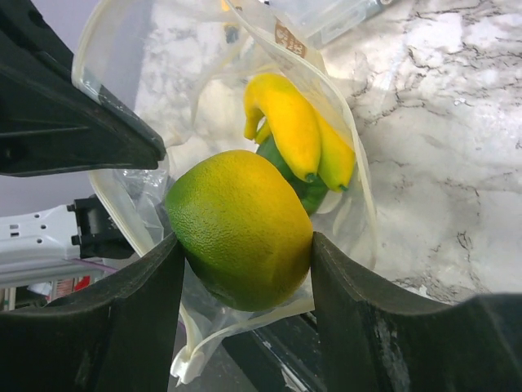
the banana at <272, 97> sideways correction: right: 1.5 cm
the yellow fruit at <241, 224> sideways correction: left: 0.2 cm
the yellow fruit at <241, 224> depth: 12.5 cm
the banana at <272, 97> approach-axis distance ahead of gripper: 13.9 cm
